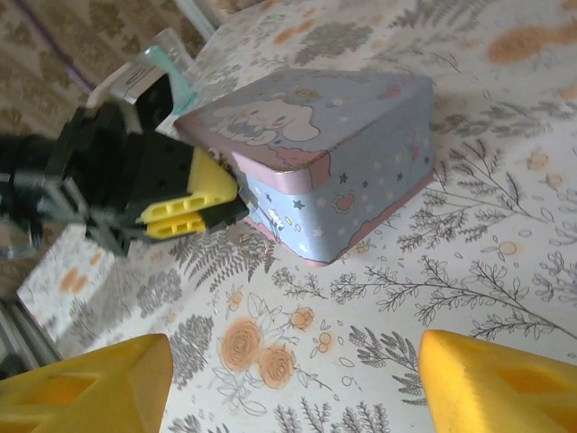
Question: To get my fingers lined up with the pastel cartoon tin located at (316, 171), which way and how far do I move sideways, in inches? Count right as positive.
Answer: +0.5

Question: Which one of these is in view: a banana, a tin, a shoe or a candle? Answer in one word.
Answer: Tin

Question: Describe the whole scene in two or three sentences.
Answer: A pastel tin box with cartoon artwork sits on a surface covered with a botanical print. A black robot arm with yellow-tipped jaws reaches in from the left, next to the box. Two more yellow gripper fingers show at the bottom corners, and some blurry items are in the background.

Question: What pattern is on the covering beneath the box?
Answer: It has grey leafy sprigs and orange flowers on a pale background.

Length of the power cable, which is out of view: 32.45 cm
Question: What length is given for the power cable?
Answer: 32.45 cm

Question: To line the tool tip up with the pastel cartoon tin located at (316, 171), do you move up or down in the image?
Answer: up

